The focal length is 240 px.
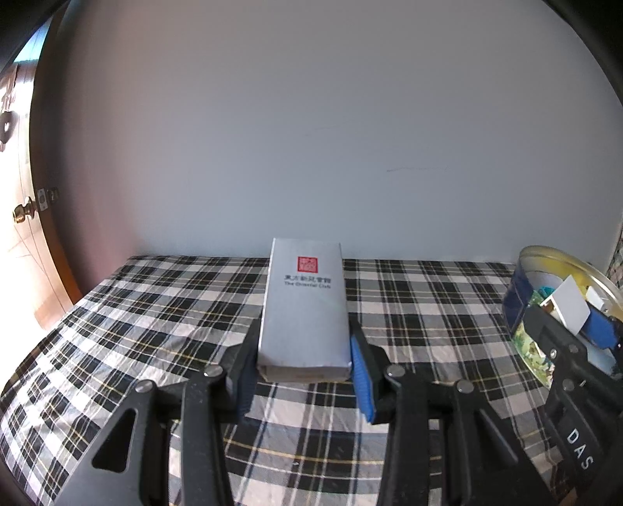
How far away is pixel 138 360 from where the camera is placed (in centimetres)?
19.1

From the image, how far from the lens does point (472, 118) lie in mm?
230

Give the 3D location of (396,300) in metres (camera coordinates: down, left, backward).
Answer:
(0.040, -0.109, -0.266)

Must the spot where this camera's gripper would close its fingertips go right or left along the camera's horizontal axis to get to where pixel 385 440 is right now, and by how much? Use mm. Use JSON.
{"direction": "right", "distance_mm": 56}

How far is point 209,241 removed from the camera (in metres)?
0.39

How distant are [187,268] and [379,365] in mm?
365

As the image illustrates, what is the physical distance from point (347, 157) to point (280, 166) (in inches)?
3.72

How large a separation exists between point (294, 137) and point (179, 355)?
0.997 ft

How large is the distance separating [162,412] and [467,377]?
22.0cm

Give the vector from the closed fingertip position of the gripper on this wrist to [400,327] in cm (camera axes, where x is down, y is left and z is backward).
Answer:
(2.8, -9.9, -9.5)

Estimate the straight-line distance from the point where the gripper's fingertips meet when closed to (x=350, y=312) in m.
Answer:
0.13

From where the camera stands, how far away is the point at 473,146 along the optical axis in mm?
250

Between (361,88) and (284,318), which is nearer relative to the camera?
(284,318)

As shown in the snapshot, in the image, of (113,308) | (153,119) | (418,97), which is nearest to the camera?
(418,97)

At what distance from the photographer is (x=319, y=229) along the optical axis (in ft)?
1.16

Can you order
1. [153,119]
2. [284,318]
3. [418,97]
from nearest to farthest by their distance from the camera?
[284,318] → [418,97] → [153,119]

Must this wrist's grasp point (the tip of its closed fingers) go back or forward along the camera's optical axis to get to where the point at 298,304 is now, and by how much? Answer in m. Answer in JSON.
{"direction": "back", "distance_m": 0.023}

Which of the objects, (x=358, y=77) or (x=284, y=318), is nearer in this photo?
(x=284, y=318)

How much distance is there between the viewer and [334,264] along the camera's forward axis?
12.6 centimetres

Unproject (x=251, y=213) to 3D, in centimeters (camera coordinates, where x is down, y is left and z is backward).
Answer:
(-8.3, 8.2, -35.8)

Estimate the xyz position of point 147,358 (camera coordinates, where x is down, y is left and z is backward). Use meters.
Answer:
(0.096, 0.162, -0.194)

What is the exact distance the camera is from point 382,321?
23.7 cm

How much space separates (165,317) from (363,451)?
10.11 inches

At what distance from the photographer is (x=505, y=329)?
0.19 metres

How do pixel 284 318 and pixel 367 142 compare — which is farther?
pixel 367 142

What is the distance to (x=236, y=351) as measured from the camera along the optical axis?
0.09 metres

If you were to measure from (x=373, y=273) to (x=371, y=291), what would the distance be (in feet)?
0.14
